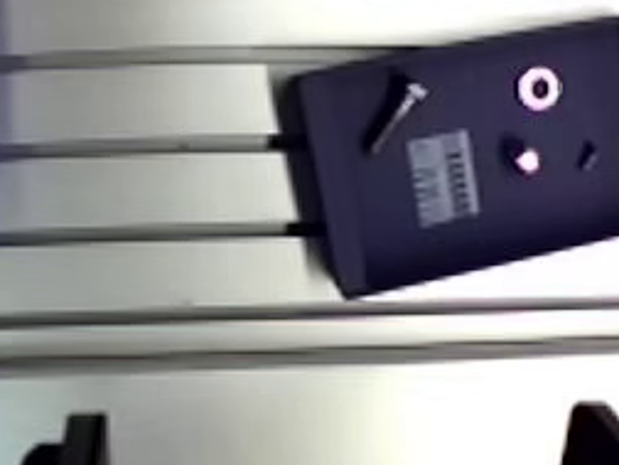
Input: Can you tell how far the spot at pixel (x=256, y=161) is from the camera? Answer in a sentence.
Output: The depth of the spot at pixel (x=256, y=161) is 0.530 metres.
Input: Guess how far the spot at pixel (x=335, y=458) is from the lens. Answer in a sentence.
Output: The depth of the spot at pixel (x=335, y=458) is 0.574 metres.
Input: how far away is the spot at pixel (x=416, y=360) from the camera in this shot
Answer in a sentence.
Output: The photo places the spot at pixel (x=416, y=360) at a depth of 0.568 metres.
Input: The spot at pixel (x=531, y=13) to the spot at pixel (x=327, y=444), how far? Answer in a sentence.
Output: Measured point to point, the spot at pixel (x=531, y=13) and the spot at pixel (x=327, y=444) are 0.286 metres apart.
